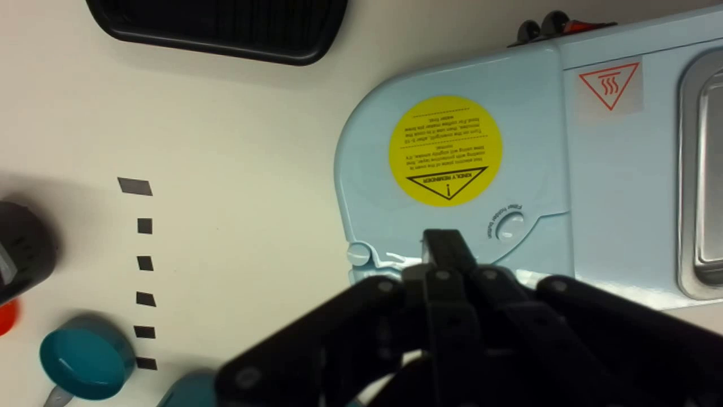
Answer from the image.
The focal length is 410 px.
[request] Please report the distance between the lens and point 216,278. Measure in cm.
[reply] approximately 51.5 cm
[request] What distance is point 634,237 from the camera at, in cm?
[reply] approximately 25.1 cm
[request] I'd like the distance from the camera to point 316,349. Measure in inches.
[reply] approximately 3.7 in
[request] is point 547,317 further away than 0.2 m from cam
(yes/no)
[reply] no
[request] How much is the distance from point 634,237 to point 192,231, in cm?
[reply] approximately 44.4 cm
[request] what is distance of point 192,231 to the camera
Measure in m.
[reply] approximately 0.497 m
